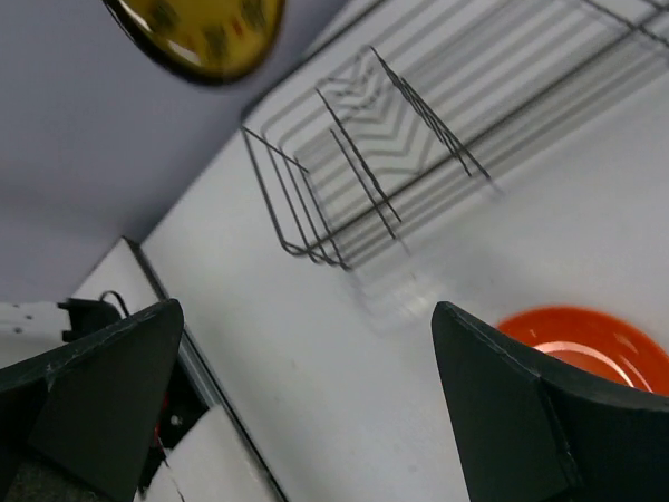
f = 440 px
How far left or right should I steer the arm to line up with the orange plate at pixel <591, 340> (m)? right: 0.212 m
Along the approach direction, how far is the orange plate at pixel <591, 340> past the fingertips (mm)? 84 mm
